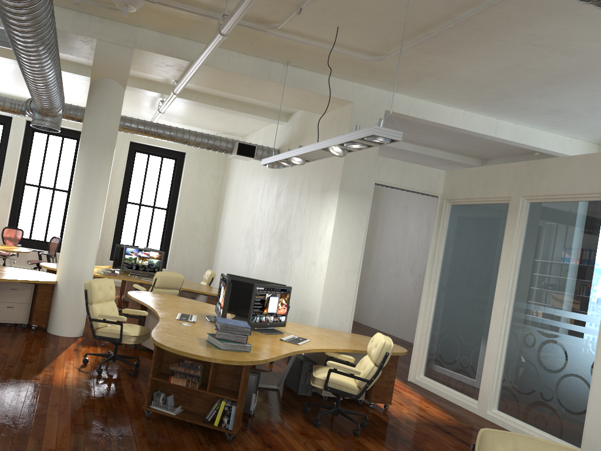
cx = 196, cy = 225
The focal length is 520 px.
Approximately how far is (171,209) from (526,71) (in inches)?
375

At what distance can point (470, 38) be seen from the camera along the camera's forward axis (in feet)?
19.3

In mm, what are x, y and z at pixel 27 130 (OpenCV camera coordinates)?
(-4450, -2508, 13687)

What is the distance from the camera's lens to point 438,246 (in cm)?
824

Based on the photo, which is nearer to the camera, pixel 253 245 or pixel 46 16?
pixel 46 16

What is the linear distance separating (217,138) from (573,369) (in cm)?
682

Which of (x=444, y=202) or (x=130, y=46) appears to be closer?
(x=130, y=46)

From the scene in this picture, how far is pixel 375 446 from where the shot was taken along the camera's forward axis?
5.05 metres

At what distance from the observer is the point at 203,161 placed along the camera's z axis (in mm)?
14562

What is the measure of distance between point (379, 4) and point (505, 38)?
154cm

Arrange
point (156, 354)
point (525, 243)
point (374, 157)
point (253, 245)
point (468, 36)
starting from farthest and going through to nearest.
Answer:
point (253, 245) > point (374, 157) > point (525, 243) > point (468, 36) > point (156, 354)

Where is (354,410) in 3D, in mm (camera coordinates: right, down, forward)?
(1864, 2182, 6153)

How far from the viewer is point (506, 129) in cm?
859

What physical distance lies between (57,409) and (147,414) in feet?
2.62

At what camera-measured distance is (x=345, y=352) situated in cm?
633

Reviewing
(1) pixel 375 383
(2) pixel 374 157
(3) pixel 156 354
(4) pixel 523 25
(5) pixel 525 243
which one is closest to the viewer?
(3) pixel 156 354

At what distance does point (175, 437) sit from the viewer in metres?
4.43

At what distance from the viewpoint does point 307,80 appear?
7794mm

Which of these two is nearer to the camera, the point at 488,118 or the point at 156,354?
the point at 156,354

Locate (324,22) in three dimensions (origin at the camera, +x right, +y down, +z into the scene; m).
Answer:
(1.51, -2.38, 6.12)

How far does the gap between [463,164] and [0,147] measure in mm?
11334

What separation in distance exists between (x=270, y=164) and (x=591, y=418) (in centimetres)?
464

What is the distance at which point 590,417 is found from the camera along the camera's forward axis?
5.48 m
